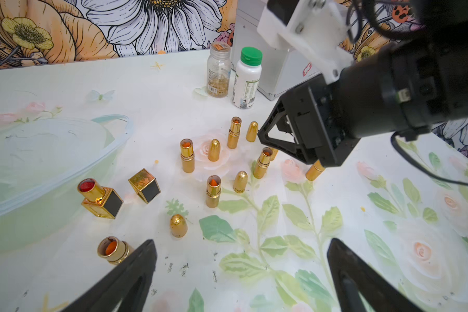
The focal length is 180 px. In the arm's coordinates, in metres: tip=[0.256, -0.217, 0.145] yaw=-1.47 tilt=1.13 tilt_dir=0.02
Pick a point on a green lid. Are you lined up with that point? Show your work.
Green lid: pixel (251, 56)
Going straight down, the gripper lands at: (223, 274)
Gap right in the picture ≈ 0.021 m
Gap up in the picture ≈ 0.302 m
Picture right, in the arm's axes = (cos(yaw), sin(yaw)) = (cos(-1.47), sin(-1.47)) = (0.101, -0.995)
Picture up, in the arm's axes = (-sin(yaw), cos(yaw)) = (0.995, 0.101)
Move = gap right × picture right + gap up × picture up = 0.021 × (0.101, -0.995) + 0.302 × (0.995, 0.101) = (0.303, 0.010) m
New position = tip + move = (0.256, -0.217) + (0.303, 0.010) = (0.559, -0.207) m
Length of the move = √(0.303² + 0.010²) = 0.303 m
Lined up (within 0.02 m)? 0.303 ≥ 0.02, so no
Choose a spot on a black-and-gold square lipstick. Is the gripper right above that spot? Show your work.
Black-and-gold square lipstick: pixel (99, 197)
Going straight down, the gripper lands at: (223, 274)
Gap right in the picture ≈ -0.147 m
Gap up in the picture ≈ 0.063 m
Picture right, in the arm's axes = (cos(yaw), sin(yaw)) = (cos(-1.47), sin(-1.47)) = (0.101, -0.995)
Picture up, in the arm's axes = (-sin(yaw), cos(yaw)) = (0.995, 0.101)
Move = gap right × picture right + gap up × picture up = -0.147 × (0.101, -0.995) + 0.063 × (0.995, 0.101) = (0.048, 0.153) m
New position = tip + move = (0.256, -0.217) + (0.048, 0.153) = (0.304, -0.064) m
Length of the move = √(0.048² + 0.153²) = 0.160 m
Lined up (within 0.02 m)? 0.160 ≥ 0.02, so no
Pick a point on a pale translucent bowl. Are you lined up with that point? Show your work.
Pale translucent bowl: pixel (124, 129)
Going straight down, the gripper lands at: (223, 274)
Gap right in the picture ≈ -0.188 m
Gap up in the picture ≈ 0.199 m
Picture right, in the arm's axes = (cos(yaw), sin(yaw)) = (cos(-1.47), sin(-1.47)) = (0.101, -0.995)
Picture up, in the arm's axes = (-sin(yaw), cos(yaw)) = (0.995, 0.101)
Move = gap right × picture right + gap up × picture up = -0.188 × (0.101, -0.995) + 0.199 × (0.995, 0.101) = (0.179, 0.207) m
New position = tip + move = (0.256, -0.217) + (0.179, 0.207) = (0.435, -0.010) m
Length of the move = √(0.179² + 0.207²) = 0.274 m
Lined up (within 0.02 m)? 0.274 ≥ 0.02, so no
